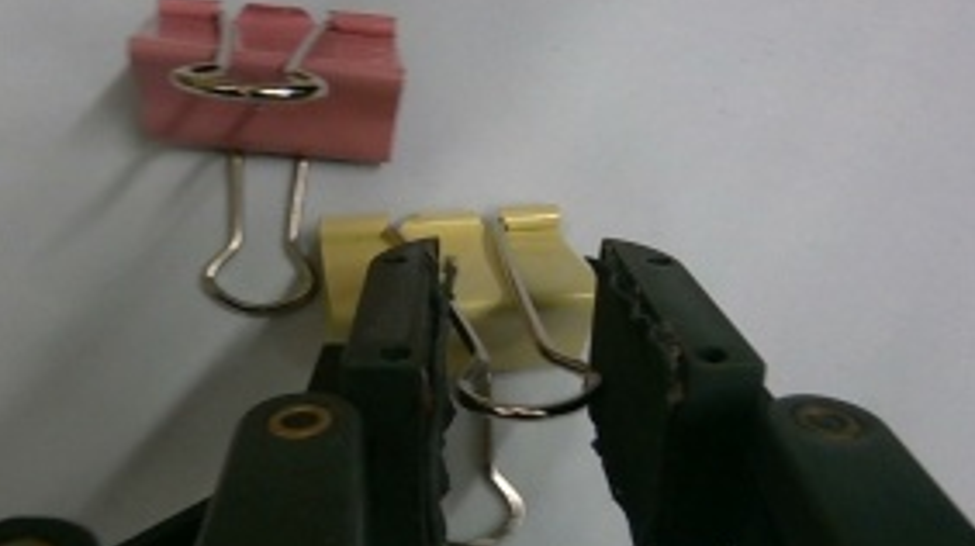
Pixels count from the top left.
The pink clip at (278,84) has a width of 2.4 centimetres.
